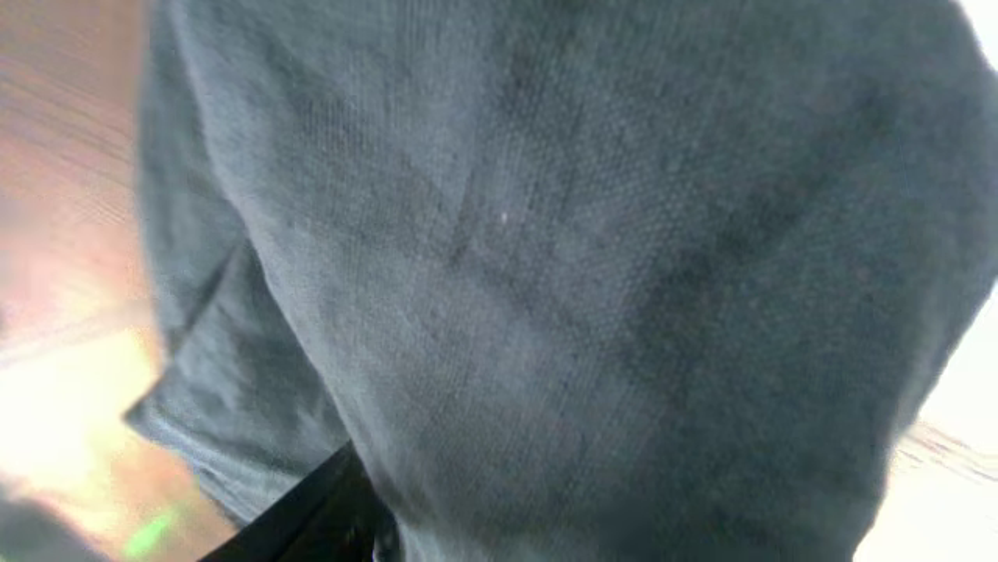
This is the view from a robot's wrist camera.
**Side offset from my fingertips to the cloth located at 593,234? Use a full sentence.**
To line the gripper up with the cloth located at 593,234, it needs to move 0.8in right.

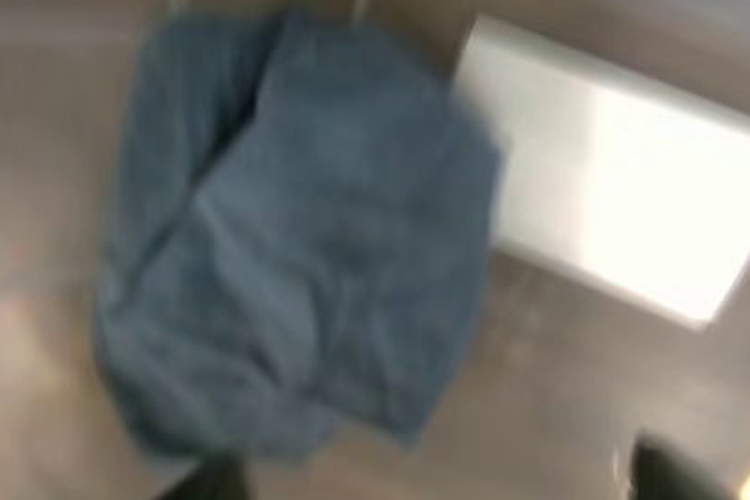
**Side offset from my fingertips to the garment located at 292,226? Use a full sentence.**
To line the gripper up with the garment located at 292,226, it needs to move 1.7in left.

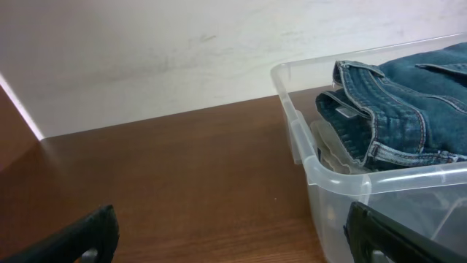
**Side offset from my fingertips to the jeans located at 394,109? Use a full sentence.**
To line the gripper up with the jeans located at 394,109, it needs to move 5.6in right.

